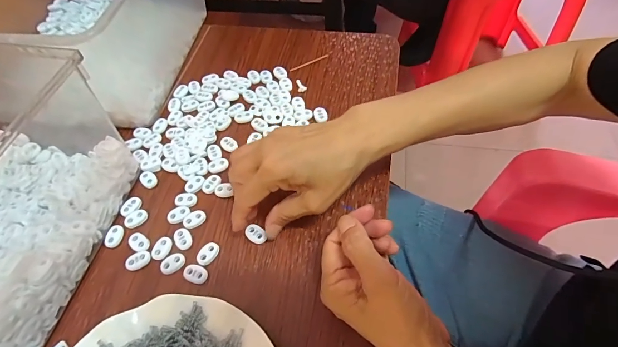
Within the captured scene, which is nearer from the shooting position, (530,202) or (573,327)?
(573,327)

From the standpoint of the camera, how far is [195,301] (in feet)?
0.909

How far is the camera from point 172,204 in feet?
1.151

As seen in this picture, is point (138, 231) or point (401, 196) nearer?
point (138, 231)

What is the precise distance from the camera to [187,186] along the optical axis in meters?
0.358

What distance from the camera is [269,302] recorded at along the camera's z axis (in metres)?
0.292

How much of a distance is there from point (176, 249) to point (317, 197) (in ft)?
0.483

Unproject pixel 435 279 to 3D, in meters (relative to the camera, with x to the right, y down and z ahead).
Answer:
(0.157, 0.132, 0.422)

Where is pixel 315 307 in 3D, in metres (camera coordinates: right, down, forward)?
(0.006, 0.115, 0.290)

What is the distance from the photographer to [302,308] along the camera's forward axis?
28.9 cm

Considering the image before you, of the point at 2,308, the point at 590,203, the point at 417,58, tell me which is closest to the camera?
the point at 2,308

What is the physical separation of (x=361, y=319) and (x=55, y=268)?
0.835 feet

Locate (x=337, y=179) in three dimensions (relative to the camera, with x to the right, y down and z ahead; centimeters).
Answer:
(2.4, 0.5, 28.1)

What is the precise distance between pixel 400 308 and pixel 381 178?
15.8 centimetres

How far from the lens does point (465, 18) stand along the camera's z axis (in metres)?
0.829

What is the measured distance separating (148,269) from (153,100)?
0.210 metres

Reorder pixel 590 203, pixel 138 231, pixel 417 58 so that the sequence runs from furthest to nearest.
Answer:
1. pixel 417 58
2. pixel 590 203
3. pixel 138 231

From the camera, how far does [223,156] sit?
376 millimetres

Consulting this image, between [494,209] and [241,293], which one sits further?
[494,209]

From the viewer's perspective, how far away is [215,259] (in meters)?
0.317

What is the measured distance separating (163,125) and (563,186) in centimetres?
46.1

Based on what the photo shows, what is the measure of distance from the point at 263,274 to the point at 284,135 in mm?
127

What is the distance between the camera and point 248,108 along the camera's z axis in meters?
0.415
